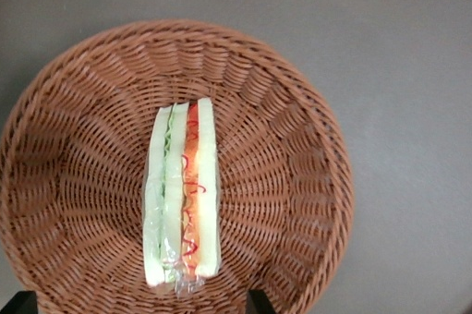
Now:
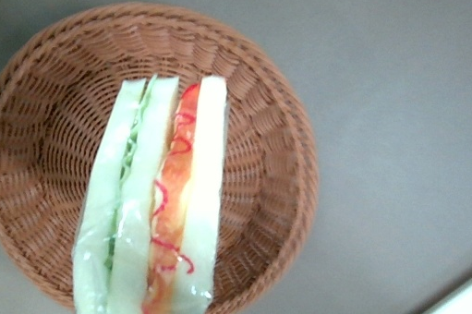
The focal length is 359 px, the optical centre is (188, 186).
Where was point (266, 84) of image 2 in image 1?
[282, 83]
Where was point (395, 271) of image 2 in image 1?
[445, 263]
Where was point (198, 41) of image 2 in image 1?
[206, 51]
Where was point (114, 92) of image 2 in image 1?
[127, 117]
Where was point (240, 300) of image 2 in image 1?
out of view
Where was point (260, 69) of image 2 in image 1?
[275, 68]
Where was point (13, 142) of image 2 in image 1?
[29, 182]
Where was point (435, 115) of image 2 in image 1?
[457, 93]
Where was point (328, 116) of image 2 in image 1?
[347, 110]
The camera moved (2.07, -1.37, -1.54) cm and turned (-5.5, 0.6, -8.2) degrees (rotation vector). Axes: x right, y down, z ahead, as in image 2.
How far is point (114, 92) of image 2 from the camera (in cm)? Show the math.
Same point in image 1: (127, 117)
Lens distortion: small
With the camera's turn undone = (127, 117) rotated by (5.5, -0.6, 8.2) degrees = (135, 72)
Shift in x = 135 − 114 = 21 px
Pixels from centre = 135 − 188 = -53 px
Depth = (focal length × move right − pixels from centre × move ahead) / shift = (359 × 2.07 − (-53) × (-1.54)) / 21 = (743.13 − 81.62) / 21 = 661.51 / 21 = 31.5 cm
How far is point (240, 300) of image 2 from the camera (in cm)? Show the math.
Same point in image 1: out of view, so can't triangulate
Depth ≈ 33.8 cm
